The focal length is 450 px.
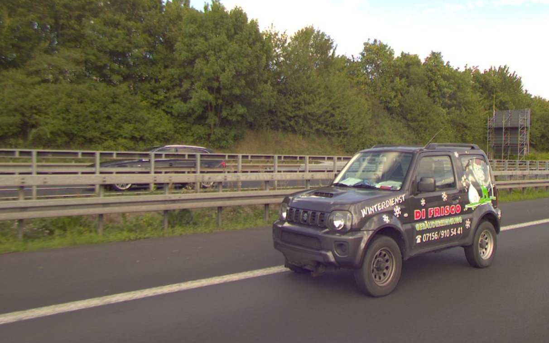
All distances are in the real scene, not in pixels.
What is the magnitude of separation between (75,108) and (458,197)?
26.3 m

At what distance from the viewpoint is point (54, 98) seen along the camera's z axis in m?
27.5

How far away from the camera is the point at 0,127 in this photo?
25.6 metres

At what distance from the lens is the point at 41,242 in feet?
26.5

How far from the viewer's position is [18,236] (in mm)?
8560

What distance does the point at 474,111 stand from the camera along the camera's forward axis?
2260 inches

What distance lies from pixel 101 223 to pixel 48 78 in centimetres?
2290

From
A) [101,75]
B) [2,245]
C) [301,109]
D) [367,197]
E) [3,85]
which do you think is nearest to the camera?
[367,197]

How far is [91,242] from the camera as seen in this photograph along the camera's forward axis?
8.28 m

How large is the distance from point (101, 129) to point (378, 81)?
32.0 m

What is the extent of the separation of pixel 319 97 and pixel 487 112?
27.3 m

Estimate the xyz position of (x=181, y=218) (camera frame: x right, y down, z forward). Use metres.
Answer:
(-2.05, 1.01, 10.35)

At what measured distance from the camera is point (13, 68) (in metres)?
29.6

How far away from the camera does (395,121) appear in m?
48.4

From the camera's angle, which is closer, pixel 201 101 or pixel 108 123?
pixel 108 123

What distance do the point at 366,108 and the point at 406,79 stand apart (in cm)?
1218

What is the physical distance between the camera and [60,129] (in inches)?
1077

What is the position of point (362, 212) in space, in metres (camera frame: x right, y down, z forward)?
(1.05, 0.46, 5.26)

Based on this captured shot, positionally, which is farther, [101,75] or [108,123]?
[101,75]

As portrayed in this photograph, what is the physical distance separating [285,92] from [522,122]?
32133mm

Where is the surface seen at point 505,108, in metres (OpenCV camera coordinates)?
(33.91, -8.92, 63.00)

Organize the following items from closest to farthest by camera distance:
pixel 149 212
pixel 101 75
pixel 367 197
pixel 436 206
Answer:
pixel 367 197, pixel 436 206, pixel 149 212, pixel 101 75

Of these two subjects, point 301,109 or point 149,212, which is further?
point 301,109
